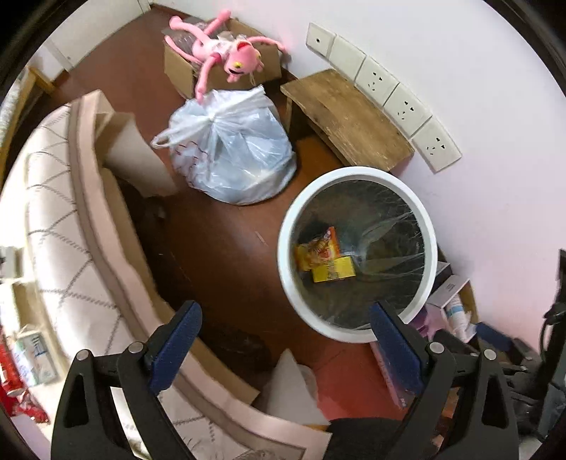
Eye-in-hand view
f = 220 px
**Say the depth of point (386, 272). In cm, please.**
~39.6 cm

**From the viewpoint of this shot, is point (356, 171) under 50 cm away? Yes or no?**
yes

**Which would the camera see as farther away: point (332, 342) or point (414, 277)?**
point (332, 342)

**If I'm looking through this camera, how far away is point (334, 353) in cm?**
~51.7 cm

